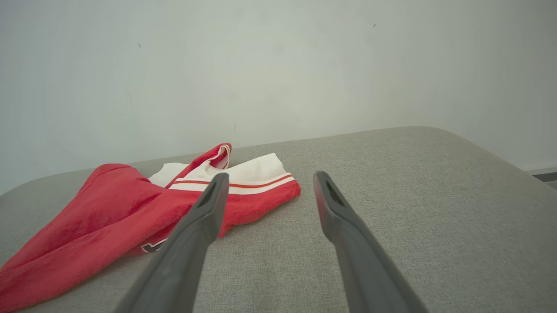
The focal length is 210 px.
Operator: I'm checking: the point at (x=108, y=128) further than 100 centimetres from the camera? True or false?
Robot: False
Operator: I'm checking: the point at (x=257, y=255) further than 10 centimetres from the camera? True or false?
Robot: True
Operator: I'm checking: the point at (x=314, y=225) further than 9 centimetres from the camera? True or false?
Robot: True
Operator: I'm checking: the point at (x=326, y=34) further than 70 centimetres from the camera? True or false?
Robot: False
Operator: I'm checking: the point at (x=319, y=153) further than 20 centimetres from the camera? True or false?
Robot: True
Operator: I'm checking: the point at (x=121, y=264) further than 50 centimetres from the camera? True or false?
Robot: False
